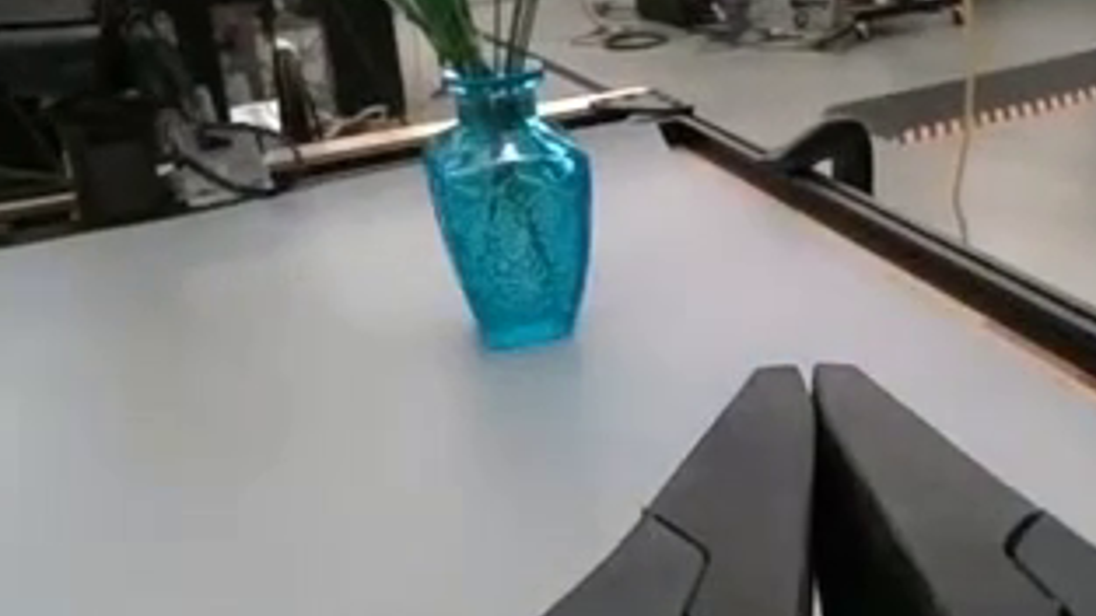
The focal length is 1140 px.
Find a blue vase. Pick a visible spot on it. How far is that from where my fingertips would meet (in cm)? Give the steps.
Where the fingertips would meet: at (813, 421), depth ≈ 10.9 cm
Blue vase: at (512, 169), depth ≈ 52.0 cm
Ahead = object depth - fingertip depth = 52.0 - 10.9 = 41.1 cm
Right of the fingertips ≈ -9.7 cm
Down from the fingertips ≈ -4.5 cm
Total distance = √(ahead² + right² + down²) = √(41.1² + (-9.7)² + (-4.5)²) = 42.5 cm
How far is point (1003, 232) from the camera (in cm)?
336.9
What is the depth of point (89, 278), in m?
0.648
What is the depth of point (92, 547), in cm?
40.2
